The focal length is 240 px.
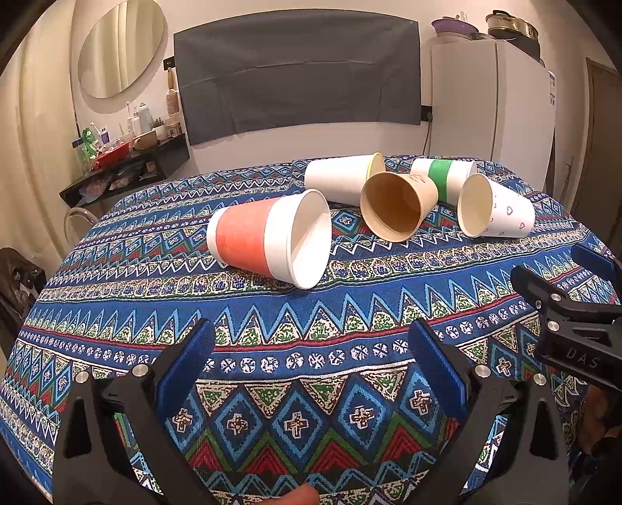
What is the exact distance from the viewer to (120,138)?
2.579 ft

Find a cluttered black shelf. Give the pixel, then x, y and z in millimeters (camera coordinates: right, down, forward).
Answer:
(124,163), at (-759, -369, 713)

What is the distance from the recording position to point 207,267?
0.22 m

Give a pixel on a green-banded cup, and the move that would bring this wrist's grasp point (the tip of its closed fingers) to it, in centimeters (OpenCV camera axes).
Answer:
(443, 176), offset (17.7, -13.5, 13.9)

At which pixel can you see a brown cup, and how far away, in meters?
(396, 206), 0.266 meters

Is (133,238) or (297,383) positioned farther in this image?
(133,238)

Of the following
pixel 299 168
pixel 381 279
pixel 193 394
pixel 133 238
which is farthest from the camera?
pixel 299 168

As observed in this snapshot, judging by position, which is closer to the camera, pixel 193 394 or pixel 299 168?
pixel 193 394

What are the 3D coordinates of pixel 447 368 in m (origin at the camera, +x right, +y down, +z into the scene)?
(0.050, 0.042, 0.069)

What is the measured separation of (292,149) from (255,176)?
0.72 metres

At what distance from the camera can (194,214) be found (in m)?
0.32

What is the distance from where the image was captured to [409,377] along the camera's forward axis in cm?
12.4

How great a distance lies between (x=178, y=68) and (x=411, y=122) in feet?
3.85

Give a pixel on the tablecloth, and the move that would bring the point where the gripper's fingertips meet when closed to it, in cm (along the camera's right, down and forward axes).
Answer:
(311, 388), offset (0.1, 4.5, -0.5)

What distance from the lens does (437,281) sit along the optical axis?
0.19 m

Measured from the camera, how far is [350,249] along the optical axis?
0.751 feet

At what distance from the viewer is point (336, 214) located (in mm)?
289

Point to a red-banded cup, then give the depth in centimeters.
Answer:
[268,242], 15.7 centimeters

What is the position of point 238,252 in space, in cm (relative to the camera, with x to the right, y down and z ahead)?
(-5.5, 0.0, 17.7)

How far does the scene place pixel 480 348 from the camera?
129 mm

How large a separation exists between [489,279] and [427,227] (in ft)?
0.33

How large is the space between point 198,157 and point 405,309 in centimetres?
115.0
